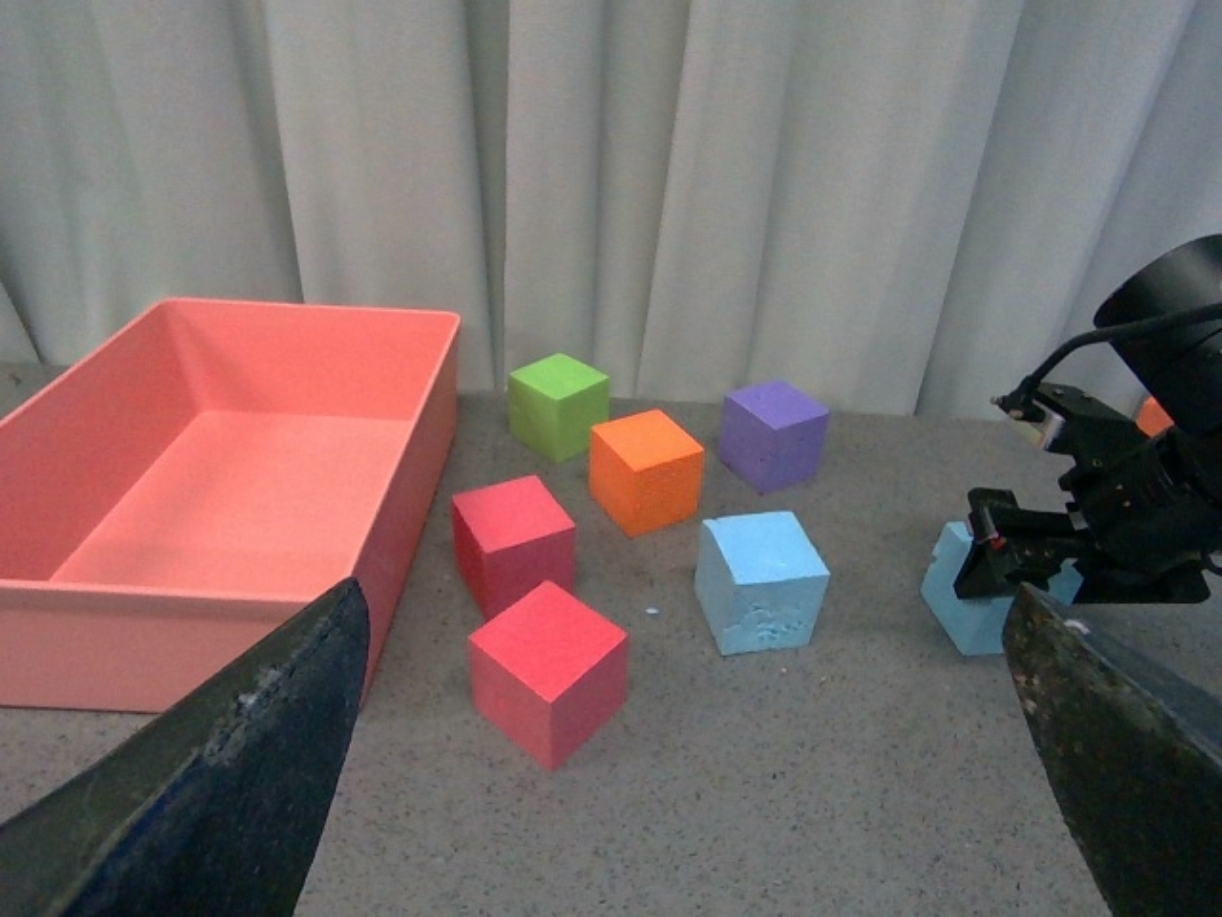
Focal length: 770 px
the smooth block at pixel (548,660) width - 0.081 m
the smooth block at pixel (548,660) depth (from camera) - 0.376 m
